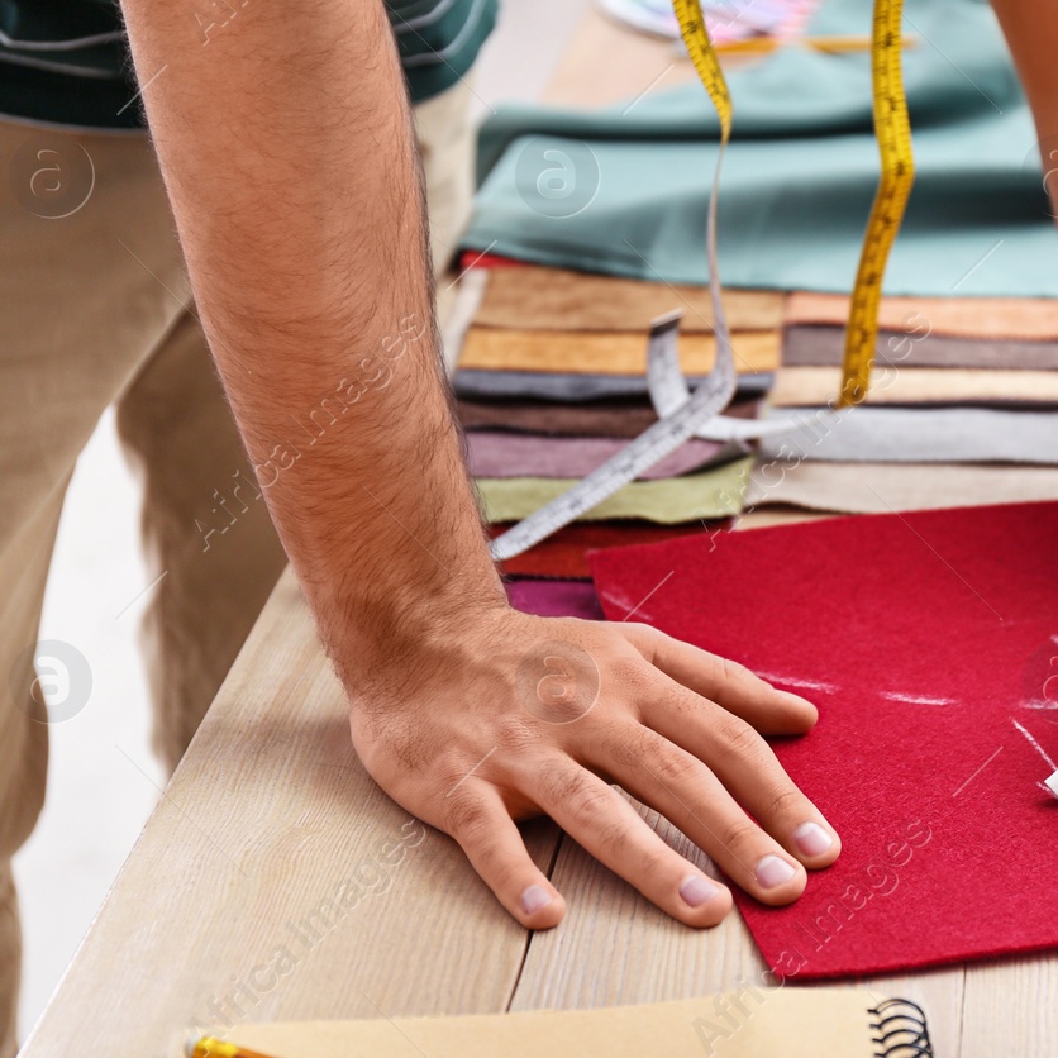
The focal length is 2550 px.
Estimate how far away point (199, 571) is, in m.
1.175
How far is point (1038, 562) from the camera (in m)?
0.927
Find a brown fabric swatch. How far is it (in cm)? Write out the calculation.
Pixel: (605, 352)
Endpoints: (460, 348), (780, 352)
Apparent size = √((780 − 460)² + (352 − 348)²) = 320 px
True size ≈ 13.7 cm
Distance = focal length × true size / apparent size = 2550 × 13.7 / 320 = 109.2 cm
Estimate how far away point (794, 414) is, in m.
1.037
